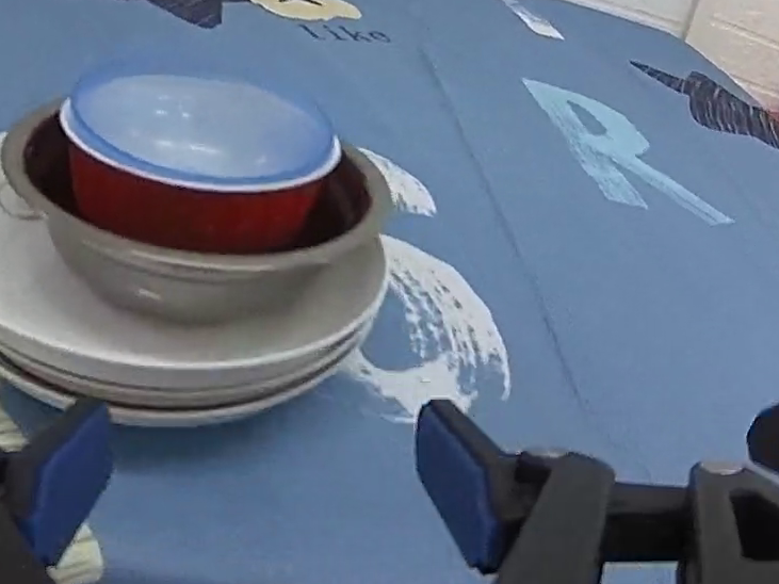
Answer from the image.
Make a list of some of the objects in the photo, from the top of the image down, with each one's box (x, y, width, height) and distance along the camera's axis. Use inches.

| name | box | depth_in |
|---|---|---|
| blue bowl | [61, 68, 280, 125] | 11.7 |
| metal bowl | [1, 103, 391, 221] | 11.8 |
| red bowl | [68, 142, 257, 112] | 10.7 |

